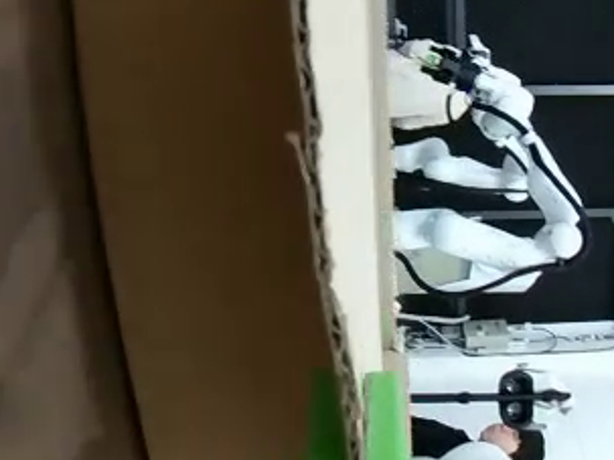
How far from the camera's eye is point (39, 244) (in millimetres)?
210

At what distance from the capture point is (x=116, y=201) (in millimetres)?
242

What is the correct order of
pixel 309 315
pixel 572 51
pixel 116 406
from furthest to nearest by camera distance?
pixel 572 51 → pixel 116 406 → pixel 309 315

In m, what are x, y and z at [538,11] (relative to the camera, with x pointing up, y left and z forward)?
(1.414, -1.480, 4.441)

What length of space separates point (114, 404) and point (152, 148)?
95 mm

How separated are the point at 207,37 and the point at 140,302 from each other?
9.3cm

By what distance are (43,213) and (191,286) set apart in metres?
0.054

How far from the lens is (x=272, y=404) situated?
233 millimetres

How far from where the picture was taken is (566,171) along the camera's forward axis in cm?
480.0

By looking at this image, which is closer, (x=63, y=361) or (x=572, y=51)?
(x=63, y=361)

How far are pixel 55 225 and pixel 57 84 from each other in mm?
45

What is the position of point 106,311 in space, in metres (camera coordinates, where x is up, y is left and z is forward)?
(-0.029, 0.072, 0.256)

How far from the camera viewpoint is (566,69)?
4.553 meters

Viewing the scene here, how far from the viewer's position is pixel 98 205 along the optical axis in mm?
248

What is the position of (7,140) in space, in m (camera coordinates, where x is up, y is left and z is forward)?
(0.024, 0.083, 0.192)

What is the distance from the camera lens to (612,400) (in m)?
4.555

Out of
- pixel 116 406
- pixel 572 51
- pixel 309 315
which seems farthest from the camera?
pixel 572 51

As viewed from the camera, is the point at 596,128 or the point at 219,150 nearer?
the point at 219,150

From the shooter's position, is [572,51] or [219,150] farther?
[572,51]

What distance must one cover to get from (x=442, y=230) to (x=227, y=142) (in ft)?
6.157

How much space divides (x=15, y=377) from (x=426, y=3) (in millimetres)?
4650

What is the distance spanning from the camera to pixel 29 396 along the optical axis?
19.9cm

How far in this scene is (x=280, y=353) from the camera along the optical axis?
226mm
